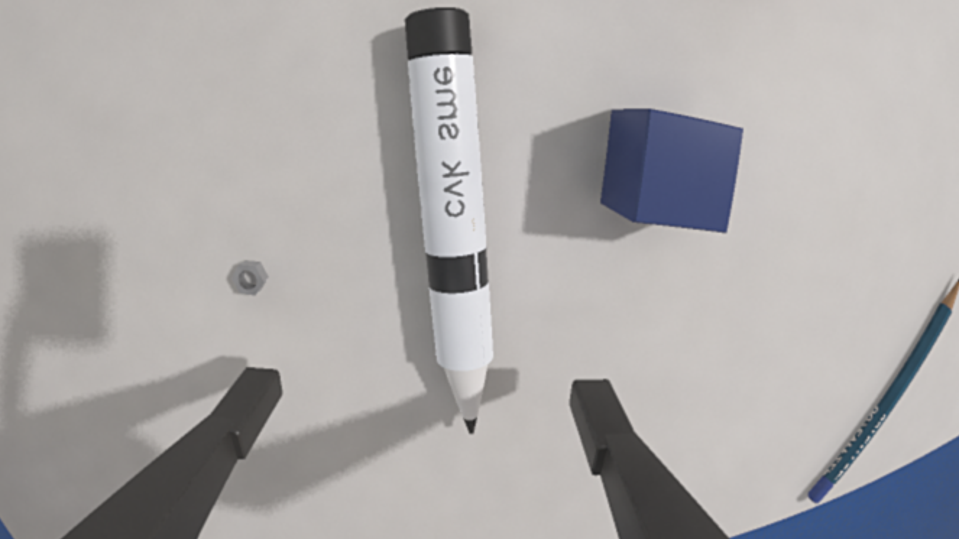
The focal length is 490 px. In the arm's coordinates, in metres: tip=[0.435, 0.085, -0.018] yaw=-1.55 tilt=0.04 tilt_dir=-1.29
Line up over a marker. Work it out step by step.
Marker: pixel (452, 197)
Spot straight below the gripper: (425, 351)
Error right in the picture ~ 0.007 m
Error up in the picture ~ 0.053 m
Picture right, in the arm's axes = (cos(yaw), sin(yaw)) = (cos(-1.55), sin(-1.55)) = (0.021, -1.000)
Picture up, in the arm's axes = (-sin(yaw), cos(yaw)) = (1.000, 0.021)
Move = error right * picture right + error up * picture up = 0.007 * (0.021, -1.000) + 0.053 * (1.000, 0.021) = (0.053, -0.006) m
New position = tip + move = (0.435, 0.085) + (0.053, -0.006) = (0.488, 0.079) m
Length of the move = sqrt(0.053**2 + (-0.006)**2) = 0.053 m
Lined up before the move (within 0.02 m)? 0.053 >= 0.02, so no
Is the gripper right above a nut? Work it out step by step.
Nut: pixel (242, 281)
Spot straight below the gripper: (425, 351)
Error right in the picture ~ -0.059 m
Error up in the picture ~ 0.024 m
Picture right, in the arm's axes = (cos(yaw), sin(yaw)) = (cos(-1.55), sin(-1.55)) = (0.021, -1.000)
Picture up, in the arm's axes = (-sin(yaw), cos(yaw)) = (1.000, 0.021)
Move = error right * picture right + error up * picture up = -0.059 * (0.021, -1.000) + 0.024 * (1.000, 0.021) = (0.023, 0.060) m
New position = tip + move = (0.435, 0.085) + (0.023, 0.060) = (0.458, 0.145) m
Length of the move = sqrt(0.023**2 + 0.060**2) = 0.064 m
Lined up (within 0.02 m)? 0.064 >= 0.02, so no
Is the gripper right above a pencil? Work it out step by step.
Pencil: pixel (887, 398)
Spot straight below the gripper: (425, 351)
Error right in the picture ~ 0.222 m
Error up in the picture ~ -0.033 m
Picture right, in the arm's axes = (cos(yaw), sin(yaw)) = (cos(-1.55), sin(-1.55)) = (0.021, -1.000)
Picture up, in the arm's axes = (-sin(yaw), cos(yaw)) = (1.000, 0.021)
Move = error right * picture right + error up * picture up = 0.222 * (0.021, -1.000) + (-0.033) * (1.000, 0.021) = (-0.028, -0.223) m
New position = tip + move = (0.435, 0.085) + (-0.028, -0.223) = (0.407, -0.138) m
Length of the move = sqrt((-0.028)**2 + (-0.223)**2) = 0.225 m
Lined up (within 0.02 m)? 0.225 >= 0.02, so no
